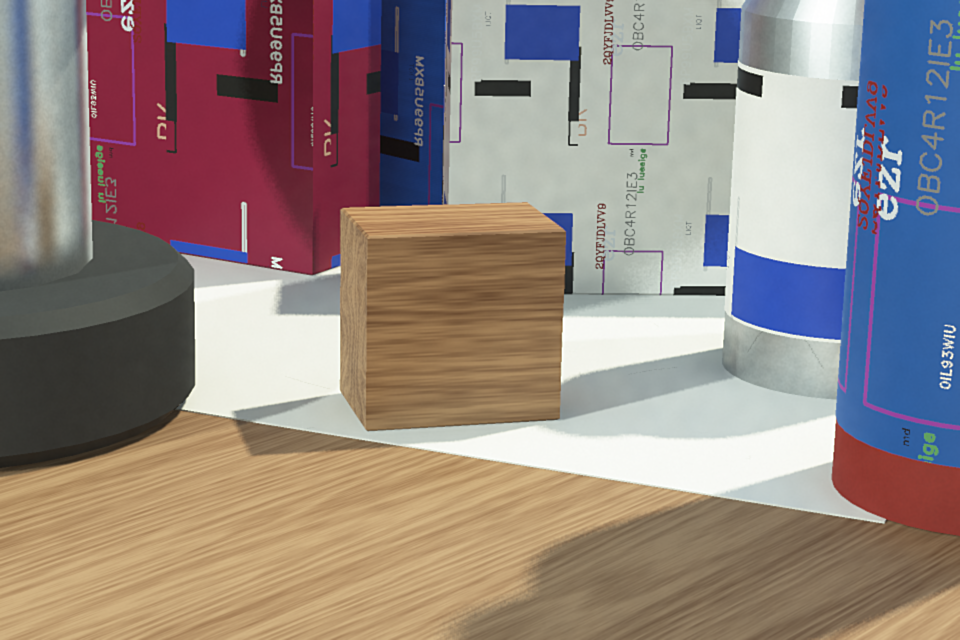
nearer to lens (the block at (451, 314) / point (649, 87)): block at (451, 314)
point (687, 59) depth estimate (millimetres): 613
point (64, 427) depth value (millimetres): 469
point (27, 445) range from camera (millimetres): 465
dist point (687, 59) to the block at (451, 314) (millimetres): 155
